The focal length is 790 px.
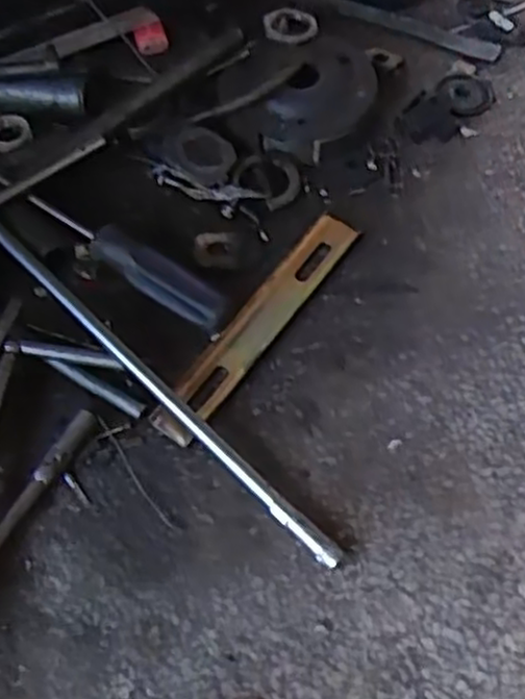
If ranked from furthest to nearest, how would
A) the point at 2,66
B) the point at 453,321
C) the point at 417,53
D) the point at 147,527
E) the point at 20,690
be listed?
the point at 417,53 > the point at 2,66 > the point at 453,321 > the point at 147,527 > the point at 20,690

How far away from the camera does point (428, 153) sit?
21.09 inches

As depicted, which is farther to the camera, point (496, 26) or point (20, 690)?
point (496, 26)

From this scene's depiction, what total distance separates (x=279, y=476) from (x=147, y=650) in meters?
0.109

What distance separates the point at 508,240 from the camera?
49.7cm

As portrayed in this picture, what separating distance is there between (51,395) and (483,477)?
23.9 cm

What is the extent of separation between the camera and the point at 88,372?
0.434m

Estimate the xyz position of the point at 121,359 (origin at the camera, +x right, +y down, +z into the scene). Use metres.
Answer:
(-0.077, 0.006, 0.431)

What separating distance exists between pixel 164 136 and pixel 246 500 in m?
0.247

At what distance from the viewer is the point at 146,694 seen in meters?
0.359

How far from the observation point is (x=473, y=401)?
44.1 centimetres

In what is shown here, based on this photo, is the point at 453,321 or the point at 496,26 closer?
the point at 453,321

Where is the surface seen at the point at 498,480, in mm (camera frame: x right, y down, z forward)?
(125, 70, 416)

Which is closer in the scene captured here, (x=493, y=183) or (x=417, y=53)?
(x=493, y=183)

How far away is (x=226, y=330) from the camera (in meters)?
0.453

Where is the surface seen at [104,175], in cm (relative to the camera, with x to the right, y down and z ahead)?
(-10.5, -11.5, 52.7)

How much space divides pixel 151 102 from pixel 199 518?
11.09 inches

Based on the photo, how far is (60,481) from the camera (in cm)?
40.8

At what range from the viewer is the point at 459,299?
477 millimetres

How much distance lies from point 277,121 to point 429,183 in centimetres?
10.7

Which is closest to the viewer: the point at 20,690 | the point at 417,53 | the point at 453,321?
the point at 20,690

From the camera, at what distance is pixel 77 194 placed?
0.513 meters

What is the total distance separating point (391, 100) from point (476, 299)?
0.525 ft
